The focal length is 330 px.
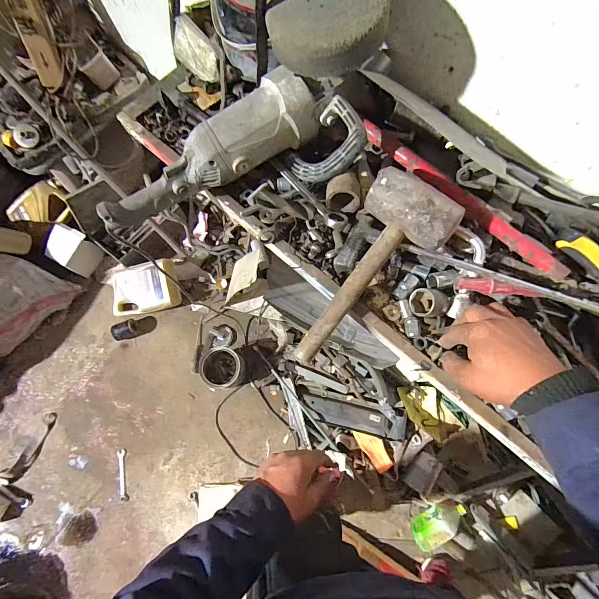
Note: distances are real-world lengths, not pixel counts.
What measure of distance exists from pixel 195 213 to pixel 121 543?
1353mm

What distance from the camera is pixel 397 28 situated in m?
0.506

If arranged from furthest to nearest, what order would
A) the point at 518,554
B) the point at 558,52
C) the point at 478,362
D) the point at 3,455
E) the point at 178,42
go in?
the point at 3,455, the point at 518,554, the point at 178,42, the point at 558,52, the point at 478,362

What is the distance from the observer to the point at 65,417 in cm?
134.0

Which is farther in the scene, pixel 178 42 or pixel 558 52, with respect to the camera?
pixel 178 42

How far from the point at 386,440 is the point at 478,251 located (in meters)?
1.020

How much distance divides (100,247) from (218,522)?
1414mm

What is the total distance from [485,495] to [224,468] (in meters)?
1.003

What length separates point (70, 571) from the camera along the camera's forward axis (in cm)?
119.9

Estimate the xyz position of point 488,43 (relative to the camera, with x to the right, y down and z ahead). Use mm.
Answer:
(255, -345, 441)

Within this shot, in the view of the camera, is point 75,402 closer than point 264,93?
No

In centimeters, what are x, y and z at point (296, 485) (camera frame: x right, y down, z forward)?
(-0.4, 25.1, 44.2)

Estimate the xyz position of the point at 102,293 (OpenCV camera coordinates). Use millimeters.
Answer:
(-895, -27, 1483)

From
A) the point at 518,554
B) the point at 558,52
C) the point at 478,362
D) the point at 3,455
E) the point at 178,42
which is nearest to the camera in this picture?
the point at 478,362

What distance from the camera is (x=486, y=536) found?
46.12 inches

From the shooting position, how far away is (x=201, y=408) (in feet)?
4.441

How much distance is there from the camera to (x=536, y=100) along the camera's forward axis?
0.451 meters

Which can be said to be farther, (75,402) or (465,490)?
(75,402)

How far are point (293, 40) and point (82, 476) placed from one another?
158.8 cm

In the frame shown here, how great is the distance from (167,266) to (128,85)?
686 mm

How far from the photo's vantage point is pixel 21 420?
1.325 m

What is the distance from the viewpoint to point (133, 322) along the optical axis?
139.6cm

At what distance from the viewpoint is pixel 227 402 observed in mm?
1355
